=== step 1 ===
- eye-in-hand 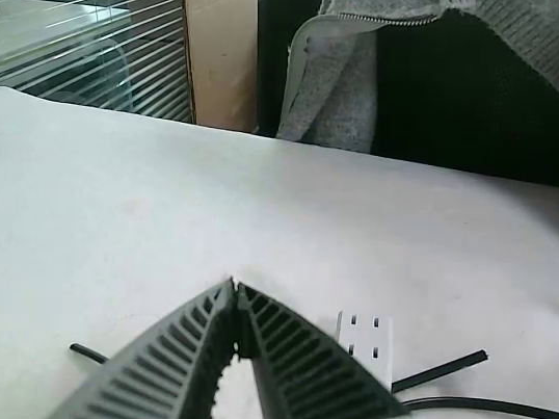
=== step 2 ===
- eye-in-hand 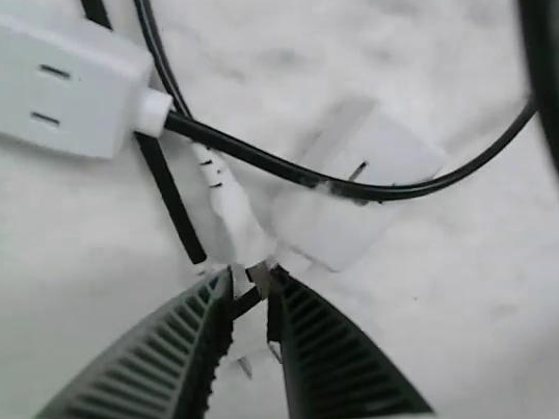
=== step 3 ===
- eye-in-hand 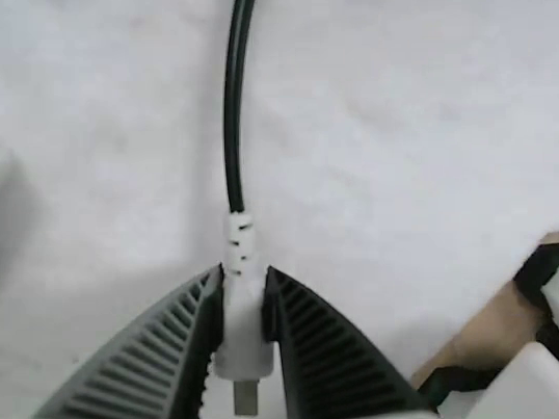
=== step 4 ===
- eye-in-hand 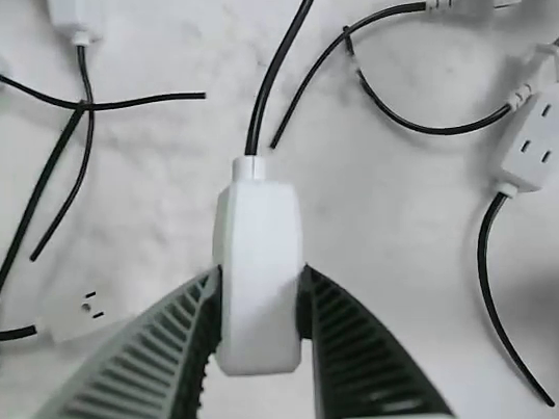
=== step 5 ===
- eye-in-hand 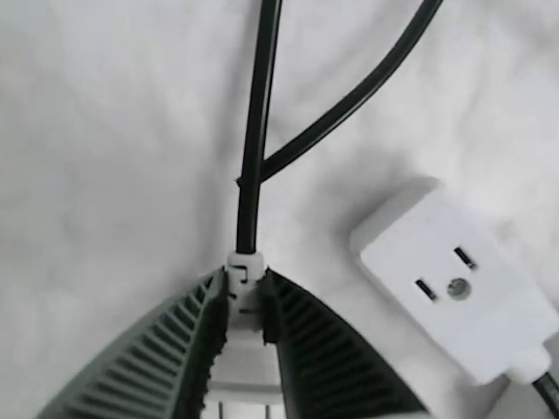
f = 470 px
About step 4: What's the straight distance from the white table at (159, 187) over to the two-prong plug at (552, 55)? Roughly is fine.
249 millimeters
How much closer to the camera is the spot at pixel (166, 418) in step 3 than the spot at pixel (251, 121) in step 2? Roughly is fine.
75 millimeters
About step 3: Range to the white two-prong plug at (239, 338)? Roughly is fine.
120 millimeters
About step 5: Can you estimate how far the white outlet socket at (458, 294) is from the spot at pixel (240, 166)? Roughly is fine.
74 millimeters
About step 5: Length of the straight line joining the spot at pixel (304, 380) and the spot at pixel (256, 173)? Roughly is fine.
57 millimeters
